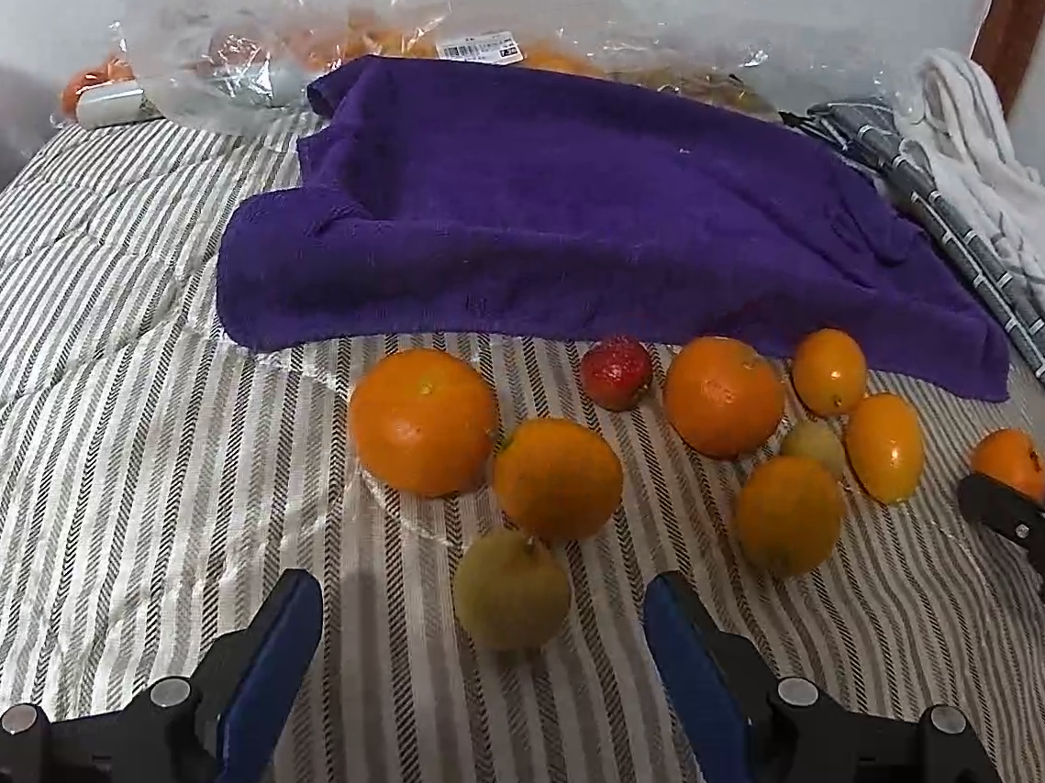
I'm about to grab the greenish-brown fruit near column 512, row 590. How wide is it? Roughly 2.6 cm
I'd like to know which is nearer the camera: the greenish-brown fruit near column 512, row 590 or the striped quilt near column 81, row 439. The greenish-brown fruit
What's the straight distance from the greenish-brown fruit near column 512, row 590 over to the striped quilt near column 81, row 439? Roughly 13.9 cm
